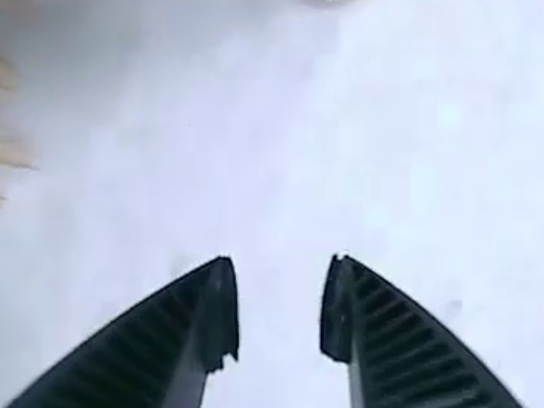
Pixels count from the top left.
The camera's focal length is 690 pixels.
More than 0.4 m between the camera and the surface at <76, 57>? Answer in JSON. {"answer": false}
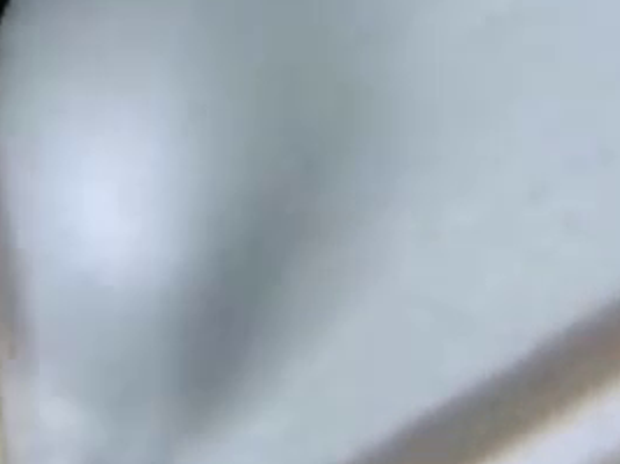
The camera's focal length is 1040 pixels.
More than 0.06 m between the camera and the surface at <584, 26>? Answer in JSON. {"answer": true}
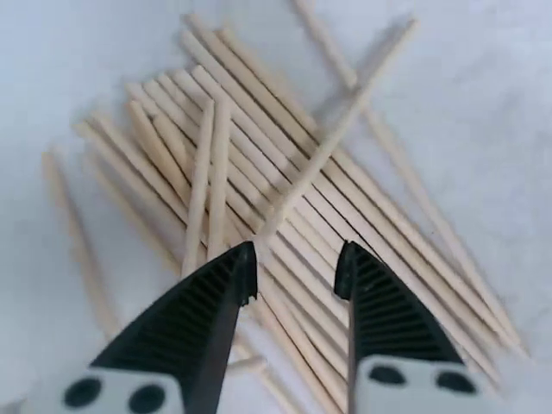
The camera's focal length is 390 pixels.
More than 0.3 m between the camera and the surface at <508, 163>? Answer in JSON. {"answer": false}
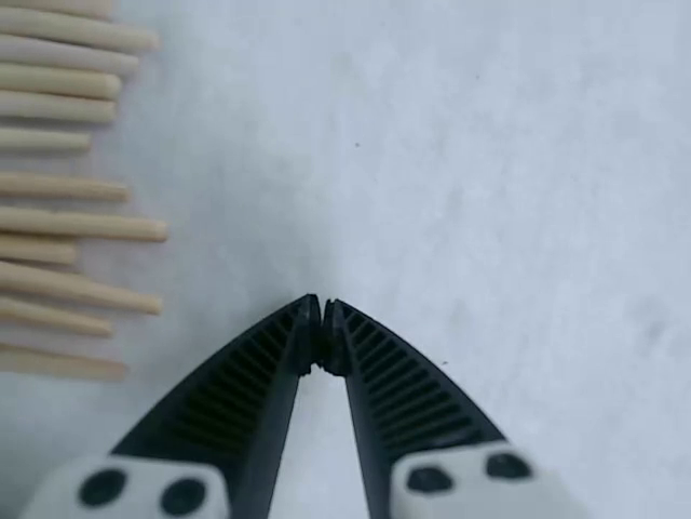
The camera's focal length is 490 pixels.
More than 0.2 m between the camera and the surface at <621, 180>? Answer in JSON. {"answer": false}
